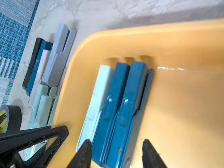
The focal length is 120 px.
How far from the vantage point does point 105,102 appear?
196mm

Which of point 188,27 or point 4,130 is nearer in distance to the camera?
point 188,27

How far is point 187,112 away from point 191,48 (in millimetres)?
75

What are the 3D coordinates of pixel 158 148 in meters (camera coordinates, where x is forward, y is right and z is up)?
(0.167, 0.062, -0.080)

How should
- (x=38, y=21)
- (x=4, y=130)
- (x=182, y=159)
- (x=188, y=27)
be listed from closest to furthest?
1. (x=188, y=27)
2. (x=182, y=159)
3. (x=4, y=130)
4. (x=38, y=21)

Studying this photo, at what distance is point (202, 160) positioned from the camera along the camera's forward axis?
14.0 centimetres

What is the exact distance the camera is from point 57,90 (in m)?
0.32

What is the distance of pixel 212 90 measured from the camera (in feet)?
0.47

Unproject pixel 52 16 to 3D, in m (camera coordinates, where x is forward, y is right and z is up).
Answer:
(0.410, -0.196, 0.209)

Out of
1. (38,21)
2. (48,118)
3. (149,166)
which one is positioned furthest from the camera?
(38,21)

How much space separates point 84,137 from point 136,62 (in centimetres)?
13.1

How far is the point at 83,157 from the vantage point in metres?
0.08

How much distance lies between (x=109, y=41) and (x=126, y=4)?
0.415 ft

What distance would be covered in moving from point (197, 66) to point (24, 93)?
1.516 ft

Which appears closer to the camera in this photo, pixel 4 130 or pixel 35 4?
pixel 4 130

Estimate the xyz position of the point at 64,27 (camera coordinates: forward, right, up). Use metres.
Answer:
(0.296, -0.113, 0.127)

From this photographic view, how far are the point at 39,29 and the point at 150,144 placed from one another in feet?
1.65

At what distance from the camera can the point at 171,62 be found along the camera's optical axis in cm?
16.5

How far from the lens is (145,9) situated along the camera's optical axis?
0.724 feet

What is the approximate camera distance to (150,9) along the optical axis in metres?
0.21

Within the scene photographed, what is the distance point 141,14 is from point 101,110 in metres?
0.18

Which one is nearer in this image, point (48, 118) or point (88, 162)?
point (88, 162)

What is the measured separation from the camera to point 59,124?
196mm
